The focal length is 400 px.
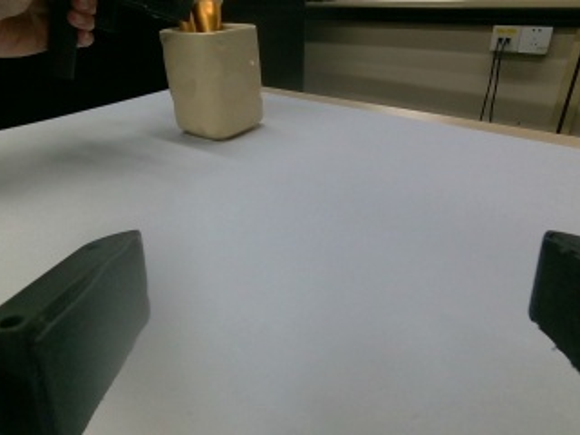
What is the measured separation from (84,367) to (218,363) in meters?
0.12

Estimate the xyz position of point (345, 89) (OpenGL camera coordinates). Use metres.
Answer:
(0.238, 0.547, -1.676)

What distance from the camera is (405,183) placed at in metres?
0.32

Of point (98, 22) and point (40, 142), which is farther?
point (40, 142)

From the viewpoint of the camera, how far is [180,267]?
24.3 centimetres

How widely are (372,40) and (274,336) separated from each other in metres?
1.55

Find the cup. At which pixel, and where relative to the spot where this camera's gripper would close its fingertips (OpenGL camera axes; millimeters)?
(214, 82), offset (-87, 142, -284)

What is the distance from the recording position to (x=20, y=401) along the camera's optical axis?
2.21 inches

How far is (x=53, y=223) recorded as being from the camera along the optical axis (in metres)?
0.30

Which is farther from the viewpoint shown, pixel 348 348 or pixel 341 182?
pixel 341 182

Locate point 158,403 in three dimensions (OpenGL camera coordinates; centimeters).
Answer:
(-5.4, -7.7, -16.5)

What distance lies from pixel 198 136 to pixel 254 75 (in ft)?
0.30

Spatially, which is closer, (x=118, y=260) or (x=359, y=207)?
(x=118, y=260)

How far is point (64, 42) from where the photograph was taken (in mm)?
371

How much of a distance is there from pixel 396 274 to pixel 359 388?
8.0 centimetres

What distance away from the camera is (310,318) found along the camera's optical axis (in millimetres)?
200

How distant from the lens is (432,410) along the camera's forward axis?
15.3 centimetres

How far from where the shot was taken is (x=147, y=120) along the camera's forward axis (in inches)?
20.21
